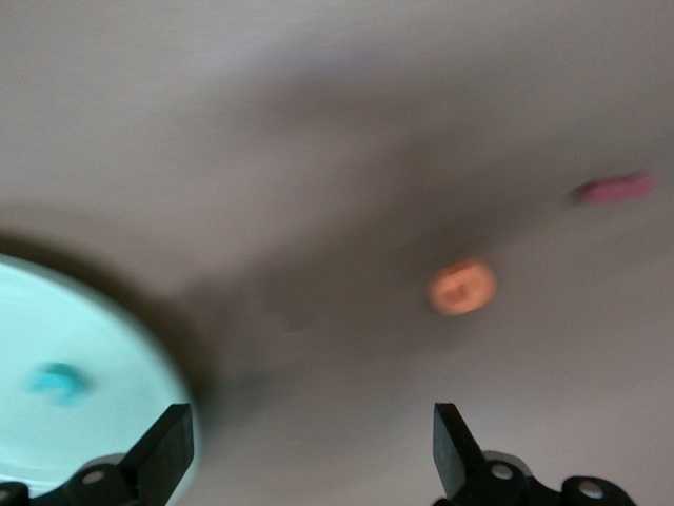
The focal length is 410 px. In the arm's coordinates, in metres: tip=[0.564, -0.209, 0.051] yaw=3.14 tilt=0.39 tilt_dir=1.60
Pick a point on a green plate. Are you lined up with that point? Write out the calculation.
Green plate: at (63, 348)
Going straight down, the gripper lands at: (318, 325)
Error right in the picture ≈ -0.134 m
Error up in the picture ≈ -0.006 m
Picture right, in the arm's axes = (cos(yaw), sin(yaw)) = (cos(3.14), sin(3.14)) = (-1.000, 0.002)
Picture up, in the arm's axes = (-sin(yaw), cos(yaw)) = (-0.002, -1.000)
Move = error right × picture right + error up × picture up = -0.134 × (-1.000, 0.002) + (-0.006) × (-0.002, -1.000) = (0.134, 0.006) m
Target = tip + move = (0.564, -0.209) + (0.134, 0.006) = (0.698, -0.203) m
Distance to move = √(0.134² + 0.006²) = 0.134 m
Lined up (within 0.02 m)? 0.134 ≥ 0.02, so no
